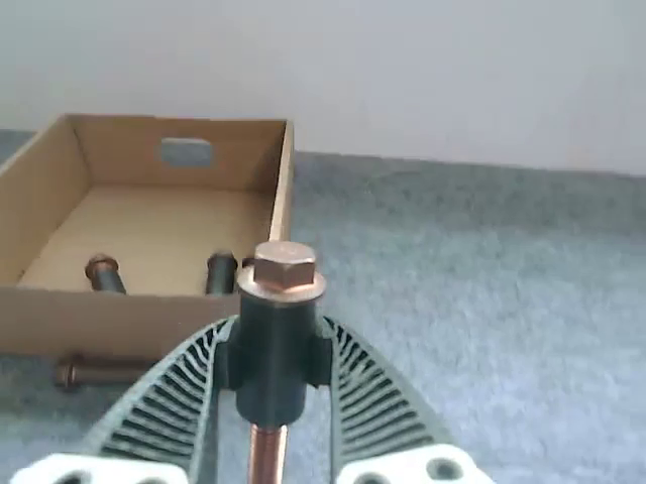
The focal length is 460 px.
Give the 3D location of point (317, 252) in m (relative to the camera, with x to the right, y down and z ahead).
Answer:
(0.001, 0.013, 0.345)

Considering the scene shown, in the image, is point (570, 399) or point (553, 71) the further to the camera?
point (553, 71)

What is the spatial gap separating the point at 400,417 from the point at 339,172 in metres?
0.38

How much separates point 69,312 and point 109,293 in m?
0.03

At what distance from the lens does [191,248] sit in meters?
0.34

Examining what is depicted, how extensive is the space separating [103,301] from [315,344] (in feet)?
0.50

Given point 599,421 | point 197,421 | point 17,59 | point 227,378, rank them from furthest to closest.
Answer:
point 17,59, point 599,421, point 227,378, point 197,421

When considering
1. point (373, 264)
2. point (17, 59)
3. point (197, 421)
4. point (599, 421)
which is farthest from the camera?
point (17, 59)

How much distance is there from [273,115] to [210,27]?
0.295 ft

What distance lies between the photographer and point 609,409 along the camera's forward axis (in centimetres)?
24.3

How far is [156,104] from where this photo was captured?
0.43 metres

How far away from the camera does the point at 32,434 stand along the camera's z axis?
9.15 inches

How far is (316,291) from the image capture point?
0.10 m

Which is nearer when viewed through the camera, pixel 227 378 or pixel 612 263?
pixel 227 378

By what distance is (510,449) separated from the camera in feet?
0.74

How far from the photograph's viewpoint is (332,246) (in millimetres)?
349

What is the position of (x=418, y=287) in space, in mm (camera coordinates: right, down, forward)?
(70, 36, 313)

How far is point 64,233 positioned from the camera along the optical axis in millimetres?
351

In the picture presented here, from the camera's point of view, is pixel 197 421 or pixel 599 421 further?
pixel 599 421

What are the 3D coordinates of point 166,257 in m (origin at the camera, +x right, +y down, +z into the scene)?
(-0.109, 0.017, 0.333)

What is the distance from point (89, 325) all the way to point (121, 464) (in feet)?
0.60

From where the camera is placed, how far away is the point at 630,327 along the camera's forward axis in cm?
28.8

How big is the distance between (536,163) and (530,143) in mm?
22
